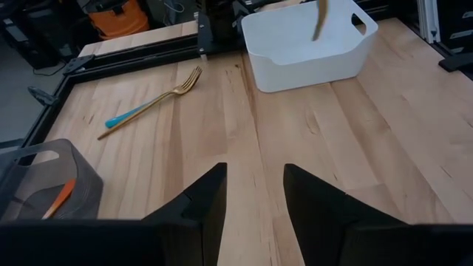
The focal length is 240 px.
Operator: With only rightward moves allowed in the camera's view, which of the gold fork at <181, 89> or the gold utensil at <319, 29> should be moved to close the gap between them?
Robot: the gold fork
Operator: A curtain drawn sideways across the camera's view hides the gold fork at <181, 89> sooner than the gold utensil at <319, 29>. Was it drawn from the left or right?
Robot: left
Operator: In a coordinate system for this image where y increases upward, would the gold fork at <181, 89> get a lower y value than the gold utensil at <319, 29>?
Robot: yes
